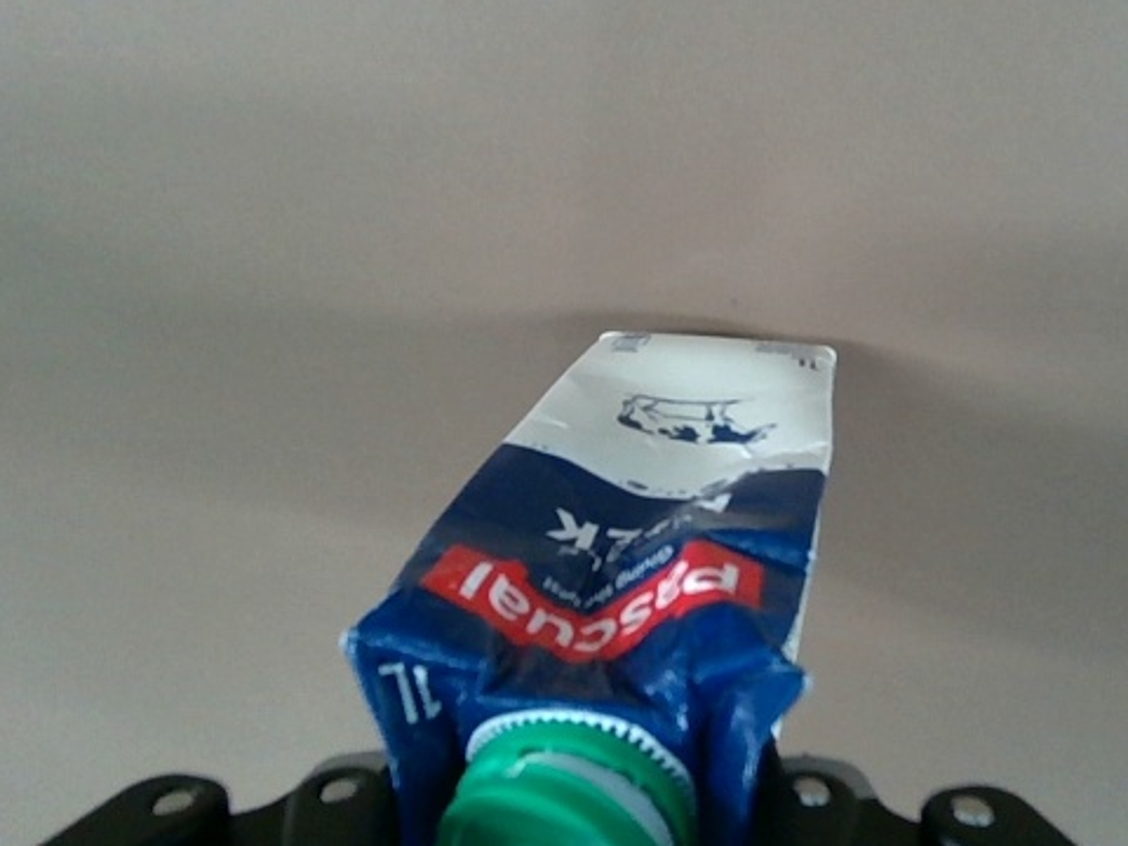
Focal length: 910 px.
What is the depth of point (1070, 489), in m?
0.33
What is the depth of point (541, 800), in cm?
10.2
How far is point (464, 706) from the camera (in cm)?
11.2
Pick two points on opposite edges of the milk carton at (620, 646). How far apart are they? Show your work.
True size ≈ 5.5 cm
Endpoints: (365, 617), (799, 667)
Size in pixels = √((799 - 365)² + (667 - 617)²) = 437 px
